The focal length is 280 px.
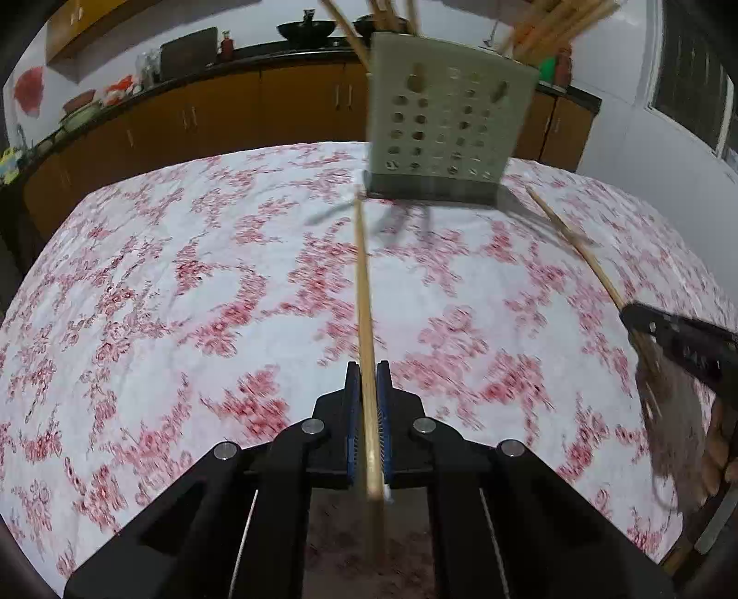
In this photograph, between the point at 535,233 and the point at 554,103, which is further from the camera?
the point at 554,103

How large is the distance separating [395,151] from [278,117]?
120.5 centimetres

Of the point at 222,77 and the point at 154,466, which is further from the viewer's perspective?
the point at 222,77

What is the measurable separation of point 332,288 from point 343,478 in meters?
0.11

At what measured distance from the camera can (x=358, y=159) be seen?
28.7 centimetres

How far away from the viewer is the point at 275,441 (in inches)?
2.79

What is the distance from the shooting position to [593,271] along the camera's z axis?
7.61 inches

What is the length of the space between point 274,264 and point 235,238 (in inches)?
1.80

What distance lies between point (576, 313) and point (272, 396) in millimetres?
197

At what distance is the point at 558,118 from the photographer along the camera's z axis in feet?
3.63

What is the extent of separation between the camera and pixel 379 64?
14.4cm

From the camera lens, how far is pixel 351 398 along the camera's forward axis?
0.10 meters

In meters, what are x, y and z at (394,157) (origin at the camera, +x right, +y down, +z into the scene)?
(0.021, -0.113, 0.207)

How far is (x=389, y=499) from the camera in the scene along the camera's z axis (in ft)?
0.30

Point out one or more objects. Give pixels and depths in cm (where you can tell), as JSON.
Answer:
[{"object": "window", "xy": [691, 82]}, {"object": "wooden chopstick", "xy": [364, 285], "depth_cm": 16.2}, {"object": "pale perforated utensil holder", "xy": [442, 129], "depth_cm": 18.7}]

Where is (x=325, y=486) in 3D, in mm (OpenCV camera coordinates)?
(-11, 51, 65)

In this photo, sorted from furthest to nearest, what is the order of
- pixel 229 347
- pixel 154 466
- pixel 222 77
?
pixel 222 77 > pixel 229 347 > pixel 154 466

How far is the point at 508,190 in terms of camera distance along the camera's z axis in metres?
0.27
